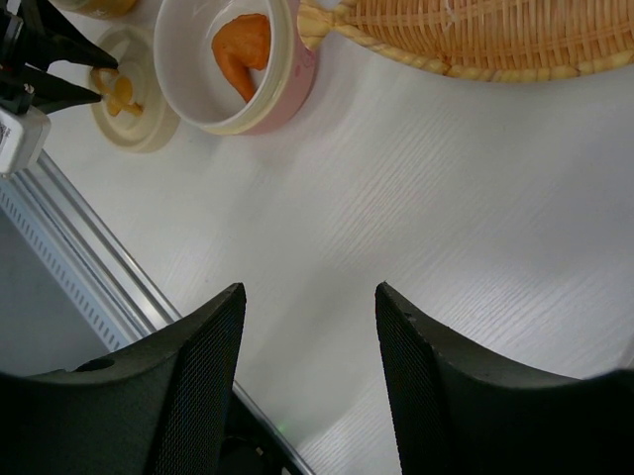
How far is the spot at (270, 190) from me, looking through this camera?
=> 327 mm
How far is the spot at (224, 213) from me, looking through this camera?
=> 354 mm
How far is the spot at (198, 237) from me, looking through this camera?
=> 375 mm
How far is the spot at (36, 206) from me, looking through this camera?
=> 496 mm
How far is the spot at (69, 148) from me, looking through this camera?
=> 449 mm
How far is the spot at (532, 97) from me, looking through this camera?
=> 229 mm
